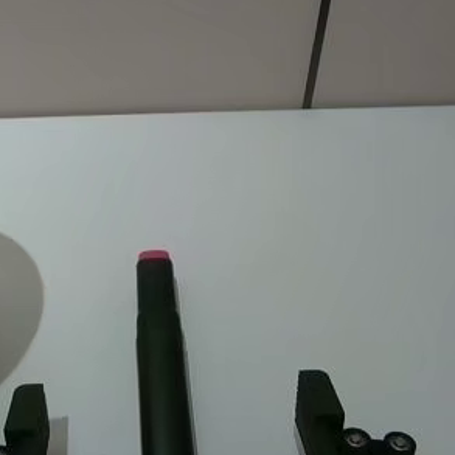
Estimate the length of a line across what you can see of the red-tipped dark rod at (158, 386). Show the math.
Real size ≈ 1.5 cm
Edges: (139, 387), (188, 385)
Size in the image = √((188 - 139)² + (387 - 385)²) = 49 px
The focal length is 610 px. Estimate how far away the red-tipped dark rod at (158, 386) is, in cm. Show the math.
Depth = focal length · real size / size in the image = 610 · 1.5 / 49 = 18.7 cm
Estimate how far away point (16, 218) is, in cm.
26.0
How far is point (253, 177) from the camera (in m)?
0.275
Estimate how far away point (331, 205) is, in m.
0.264
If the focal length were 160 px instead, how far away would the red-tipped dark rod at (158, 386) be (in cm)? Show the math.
Depth = focal length · real size / size in the image = 160 · 1.5 / 49 = 4.9 cm
